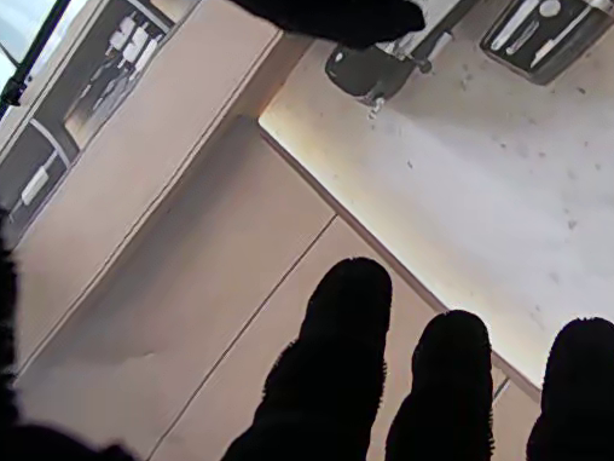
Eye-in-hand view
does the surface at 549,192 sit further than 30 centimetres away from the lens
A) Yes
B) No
A
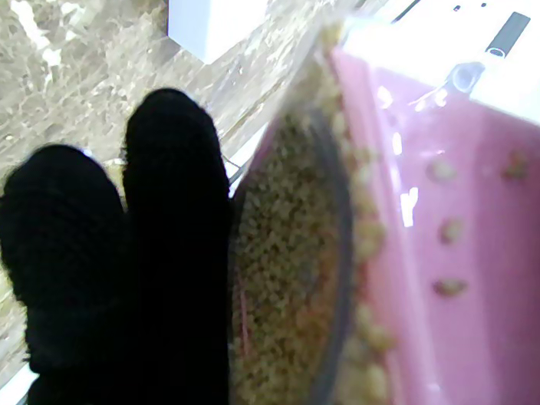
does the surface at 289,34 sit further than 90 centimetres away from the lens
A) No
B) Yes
A
